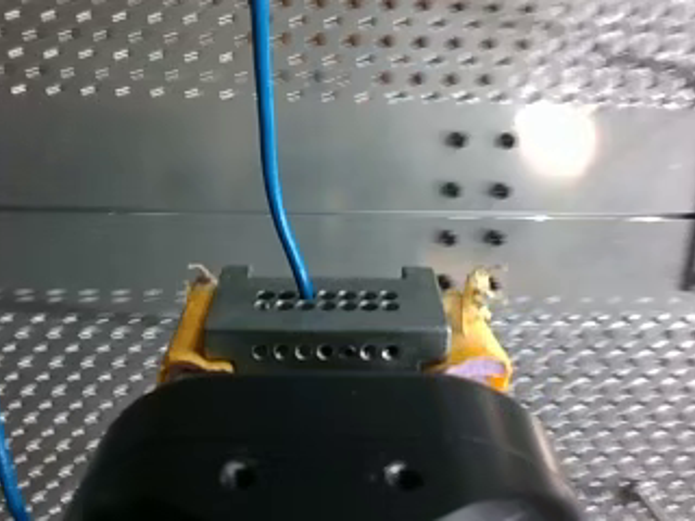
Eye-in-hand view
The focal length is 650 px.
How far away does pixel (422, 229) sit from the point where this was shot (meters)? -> 0.412 m, roughly.
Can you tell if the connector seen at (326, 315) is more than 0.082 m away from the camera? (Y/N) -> Y.
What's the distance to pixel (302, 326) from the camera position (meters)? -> About 0.113 m from the camera.
